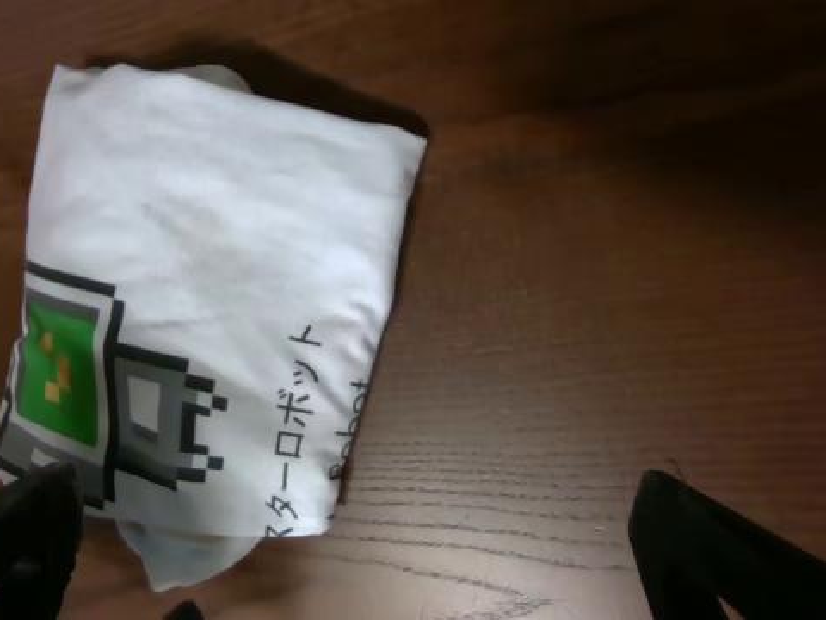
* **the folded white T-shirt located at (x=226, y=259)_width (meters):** 0.170
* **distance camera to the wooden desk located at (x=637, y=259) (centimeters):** 21.6
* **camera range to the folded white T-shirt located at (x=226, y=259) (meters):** 0.235
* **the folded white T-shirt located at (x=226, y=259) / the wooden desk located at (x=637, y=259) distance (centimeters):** 16.5
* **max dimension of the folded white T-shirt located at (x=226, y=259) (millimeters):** 266
